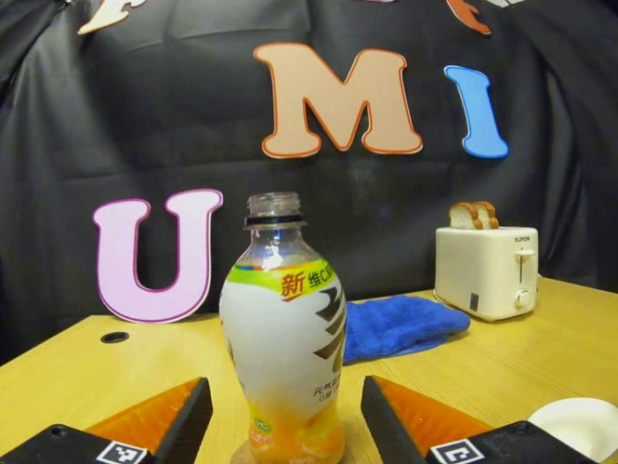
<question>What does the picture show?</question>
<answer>An open plastic bottle stands between two gripper fingers on a wooden table, with a blue cloth, a toaster and a white dish nearby and colourful letters on a black curtain behind.</answer>
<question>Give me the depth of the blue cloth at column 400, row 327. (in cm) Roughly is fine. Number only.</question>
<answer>36</answer>
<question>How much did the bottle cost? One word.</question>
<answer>Unknown</answer>
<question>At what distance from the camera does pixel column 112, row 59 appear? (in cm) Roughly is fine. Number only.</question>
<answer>49</answer>
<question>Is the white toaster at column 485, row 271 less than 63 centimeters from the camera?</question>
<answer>Yes.</answer>
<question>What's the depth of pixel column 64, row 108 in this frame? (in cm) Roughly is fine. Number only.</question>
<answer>47</answer>
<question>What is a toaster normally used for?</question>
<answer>It is used to brown slices of bread with heat.</answer>
